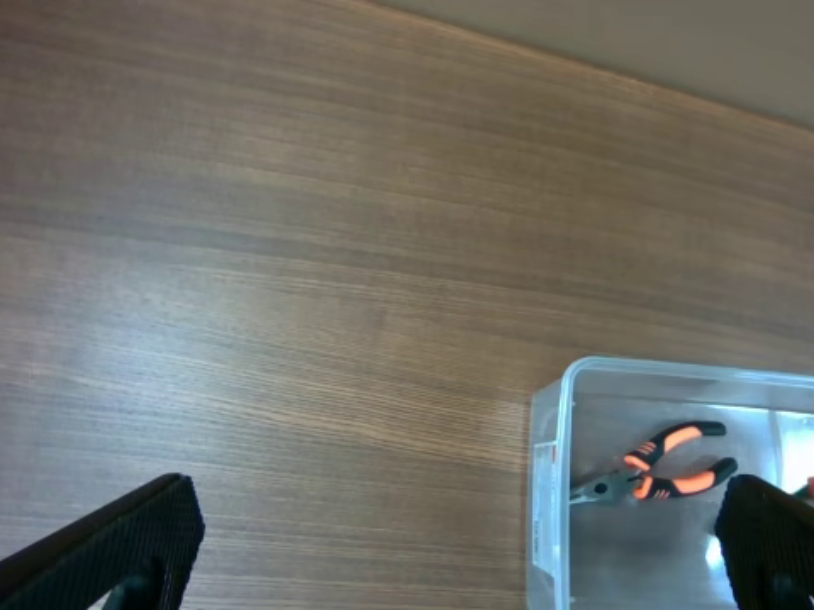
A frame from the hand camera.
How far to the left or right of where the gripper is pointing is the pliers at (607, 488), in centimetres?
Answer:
10.7cm right
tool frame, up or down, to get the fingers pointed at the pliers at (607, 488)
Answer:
down
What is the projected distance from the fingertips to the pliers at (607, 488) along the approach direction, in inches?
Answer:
9.4in
